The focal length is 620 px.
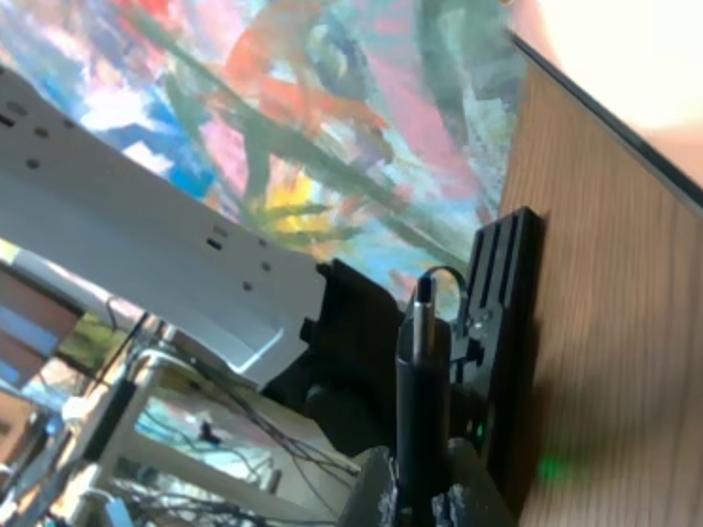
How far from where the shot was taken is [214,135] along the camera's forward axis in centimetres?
113.9

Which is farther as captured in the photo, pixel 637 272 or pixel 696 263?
pixel 637 272

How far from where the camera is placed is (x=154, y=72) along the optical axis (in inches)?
41.52

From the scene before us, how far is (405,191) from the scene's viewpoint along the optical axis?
1.106 metres

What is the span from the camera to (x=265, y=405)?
349mm

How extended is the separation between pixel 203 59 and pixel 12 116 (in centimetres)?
76.3

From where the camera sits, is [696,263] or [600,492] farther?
[696,263]

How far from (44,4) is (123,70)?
0.144m

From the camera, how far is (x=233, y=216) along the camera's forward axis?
52.40 inches

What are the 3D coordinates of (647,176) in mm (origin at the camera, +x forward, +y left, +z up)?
(429, -216, 63)

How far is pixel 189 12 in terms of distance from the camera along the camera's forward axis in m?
0.930

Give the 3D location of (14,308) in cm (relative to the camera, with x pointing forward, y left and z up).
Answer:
(157.4, 82.4, -11.2)

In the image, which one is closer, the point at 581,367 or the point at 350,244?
the point at 581,367

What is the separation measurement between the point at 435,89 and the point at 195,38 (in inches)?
14.92

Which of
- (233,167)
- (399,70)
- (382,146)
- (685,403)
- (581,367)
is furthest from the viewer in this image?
(233,167)

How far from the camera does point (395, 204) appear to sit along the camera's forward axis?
3.752 ft

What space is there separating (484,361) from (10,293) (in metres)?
1.402

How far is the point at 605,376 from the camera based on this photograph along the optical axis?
1.205ft

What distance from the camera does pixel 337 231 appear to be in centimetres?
126.8

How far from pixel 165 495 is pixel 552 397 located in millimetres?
2208

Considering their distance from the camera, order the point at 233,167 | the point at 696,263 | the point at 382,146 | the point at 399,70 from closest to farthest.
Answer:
1. the point at 696,263
2. the point at 399,70
3. the point at 382,146
4. the point at 233,167

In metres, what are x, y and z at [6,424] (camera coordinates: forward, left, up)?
(3.891, 2.087, -0.980)

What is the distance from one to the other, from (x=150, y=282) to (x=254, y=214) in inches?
39.77
